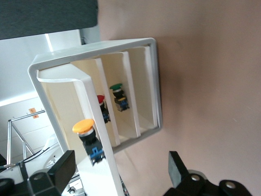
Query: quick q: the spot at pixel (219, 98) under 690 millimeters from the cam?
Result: Yes
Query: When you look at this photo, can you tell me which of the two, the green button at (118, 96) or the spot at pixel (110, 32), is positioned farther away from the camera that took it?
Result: The spot at pixel (110, 32)
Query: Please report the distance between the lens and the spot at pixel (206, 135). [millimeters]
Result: 349 millimeters
